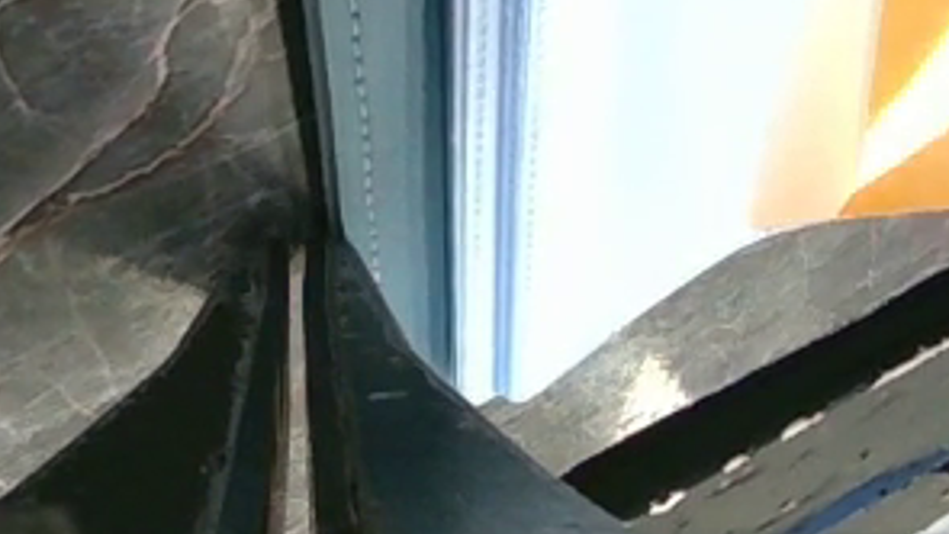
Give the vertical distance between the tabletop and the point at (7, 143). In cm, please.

about 0.0 centimetres

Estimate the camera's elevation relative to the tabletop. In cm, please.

about 8.4 centimetres

